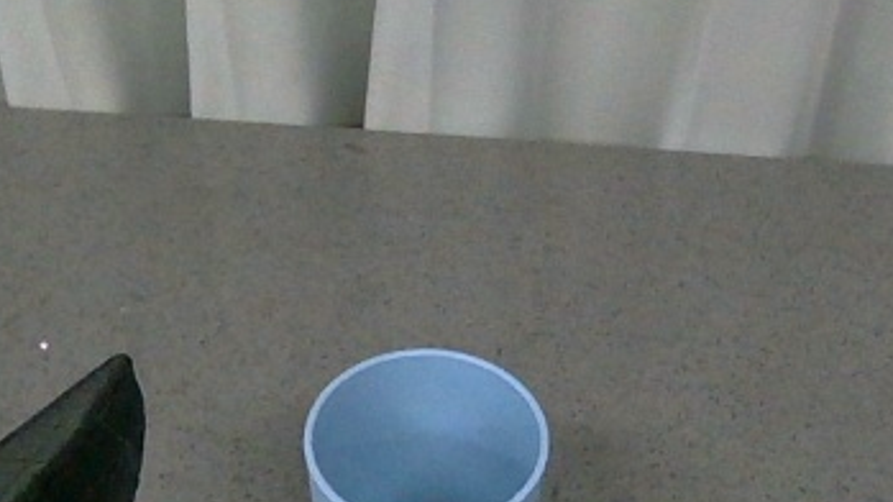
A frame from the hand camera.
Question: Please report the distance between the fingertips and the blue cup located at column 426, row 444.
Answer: Around 28.7 cm.

